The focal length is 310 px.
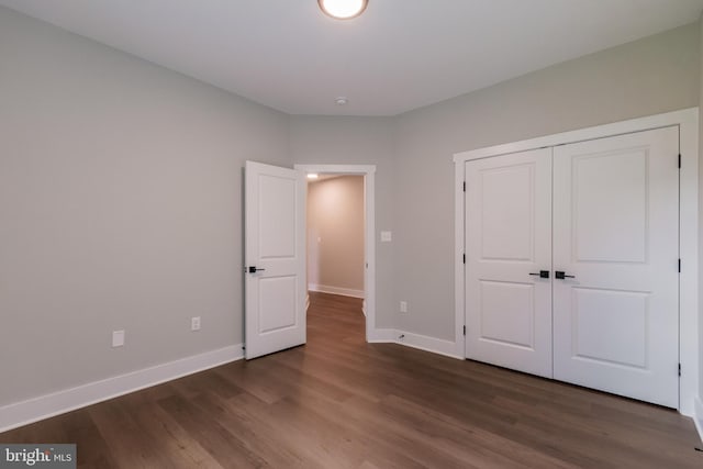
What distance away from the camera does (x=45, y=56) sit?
2232 mm

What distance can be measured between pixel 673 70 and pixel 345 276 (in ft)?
18.9

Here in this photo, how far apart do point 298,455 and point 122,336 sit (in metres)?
1.78

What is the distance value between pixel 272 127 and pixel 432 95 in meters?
1.85

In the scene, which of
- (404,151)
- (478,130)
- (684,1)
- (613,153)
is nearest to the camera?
(684,1)

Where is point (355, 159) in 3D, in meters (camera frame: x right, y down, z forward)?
(0.05, -0.93, 3.89)

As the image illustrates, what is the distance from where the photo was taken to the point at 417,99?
3451mm

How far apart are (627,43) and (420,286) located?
2795mm

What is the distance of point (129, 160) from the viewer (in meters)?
2.61

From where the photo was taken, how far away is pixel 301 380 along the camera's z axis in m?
2.78

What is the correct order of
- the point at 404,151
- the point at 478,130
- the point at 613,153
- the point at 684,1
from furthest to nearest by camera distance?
the point at 404,151, the point at 478,130, the point at 613,153, the point at 684,1

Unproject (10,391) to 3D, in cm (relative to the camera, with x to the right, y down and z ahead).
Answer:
(-224, 103, 206)

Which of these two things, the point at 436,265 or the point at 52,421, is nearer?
the point at 52,421

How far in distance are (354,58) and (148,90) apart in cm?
181

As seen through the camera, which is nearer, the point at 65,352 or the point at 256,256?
the point at 65,352

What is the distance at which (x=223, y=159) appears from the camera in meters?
3.25

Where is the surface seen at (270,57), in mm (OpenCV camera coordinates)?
(-687, -1505, 2666)

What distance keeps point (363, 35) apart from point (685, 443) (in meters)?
3.44

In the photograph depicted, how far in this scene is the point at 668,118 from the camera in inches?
91.0

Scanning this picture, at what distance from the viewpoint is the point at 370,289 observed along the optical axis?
12.7 ft

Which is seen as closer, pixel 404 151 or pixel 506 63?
pixel 506 63

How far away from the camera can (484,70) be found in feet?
9.40

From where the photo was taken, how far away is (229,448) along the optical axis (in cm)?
187
